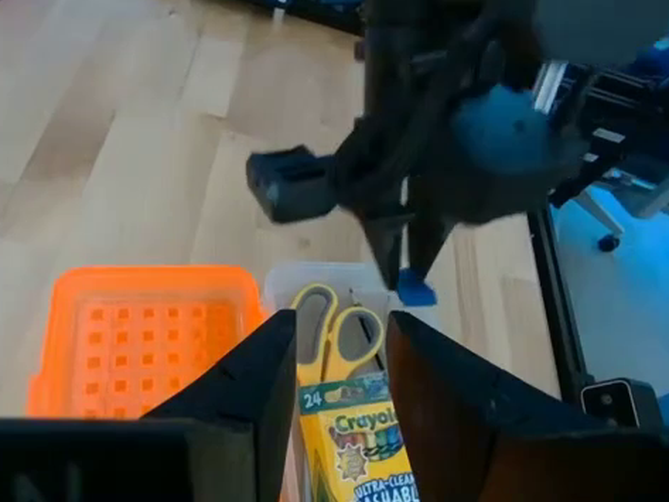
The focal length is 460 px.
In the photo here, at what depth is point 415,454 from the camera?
87 millimetres

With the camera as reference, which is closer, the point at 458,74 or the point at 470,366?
the point at 470,366

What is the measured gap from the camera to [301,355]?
0.34m

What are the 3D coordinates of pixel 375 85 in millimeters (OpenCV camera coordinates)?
(19, -78, 219)

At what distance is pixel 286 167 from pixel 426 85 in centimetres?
7.3

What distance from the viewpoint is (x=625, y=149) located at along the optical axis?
688 mm

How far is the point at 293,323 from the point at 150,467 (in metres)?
0.06

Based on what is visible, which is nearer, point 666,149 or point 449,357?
point 449,357

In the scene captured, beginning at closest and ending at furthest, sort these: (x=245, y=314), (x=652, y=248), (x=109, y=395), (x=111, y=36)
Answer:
1. (x=109, y=395)
2. (x=245, y=314)
3. (x=111, y=36)
4. (x=652, y=248)

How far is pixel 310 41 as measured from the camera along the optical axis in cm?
53.0

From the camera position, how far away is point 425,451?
82 mm

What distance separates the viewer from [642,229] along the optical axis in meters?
1.94

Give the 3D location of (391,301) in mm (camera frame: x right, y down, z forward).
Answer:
(46, 42, 384)

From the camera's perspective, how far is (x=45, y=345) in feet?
0.91

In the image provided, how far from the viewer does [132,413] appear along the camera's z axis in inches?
11.11

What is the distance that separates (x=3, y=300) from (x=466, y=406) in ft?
1.09

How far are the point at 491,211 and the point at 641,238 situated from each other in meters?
2.06

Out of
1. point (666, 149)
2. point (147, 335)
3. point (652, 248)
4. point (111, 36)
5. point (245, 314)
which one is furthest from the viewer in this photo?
point (652, 248)

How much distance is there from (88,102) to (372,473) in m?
0.38

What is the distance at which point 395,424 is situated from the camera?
11.76 inches

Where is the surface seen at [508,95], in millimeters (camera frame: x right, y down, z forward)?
(75, -67, 204)

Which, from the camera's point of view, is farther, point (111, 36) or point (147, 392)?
point (111, 36)

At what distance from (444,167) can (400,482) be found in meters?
0.20
